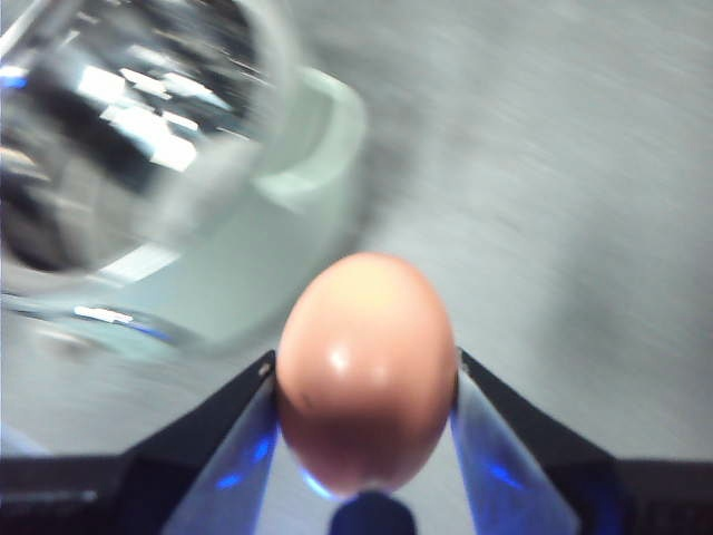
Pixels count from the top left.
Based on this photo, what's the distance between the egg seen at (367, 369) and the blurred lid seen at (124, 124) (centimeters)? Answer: About 35.1 centimeters.
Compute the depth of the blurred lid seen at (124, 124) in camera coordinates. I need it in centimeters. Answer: Roughly 37.5 centimeters from the viewpoint.
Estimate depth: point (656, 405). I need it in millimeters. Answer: Roughly 278 millimeters from the viewpoint.
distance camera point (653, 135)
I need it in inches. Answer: Maybe 13.2 inches.
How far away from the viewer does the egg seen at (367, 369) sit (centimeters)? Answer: It's 10.1 centimeters away.
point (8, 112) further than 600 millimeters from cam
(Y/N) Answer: N.
